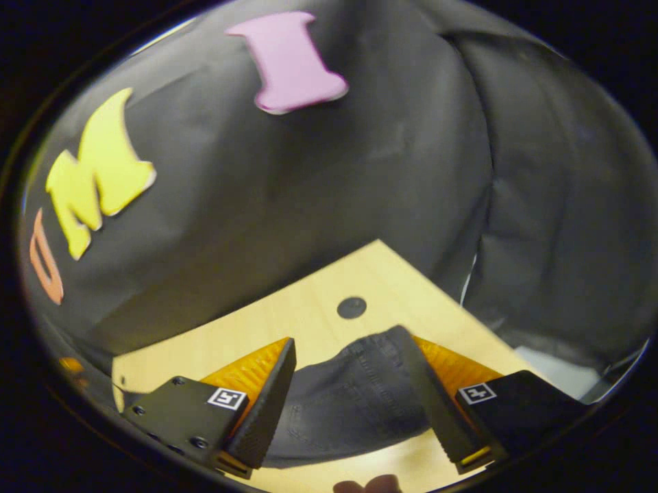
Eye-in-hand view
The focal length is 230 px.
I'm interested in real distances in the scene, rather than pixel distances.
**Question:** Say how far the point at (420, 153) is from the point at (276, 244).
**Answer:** 15 inches

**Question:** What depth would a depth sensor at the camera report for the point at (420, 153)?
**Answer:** I'd estimate 17 inches.

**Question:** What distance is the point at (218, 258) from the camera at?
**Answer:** Maybe 15 inches.

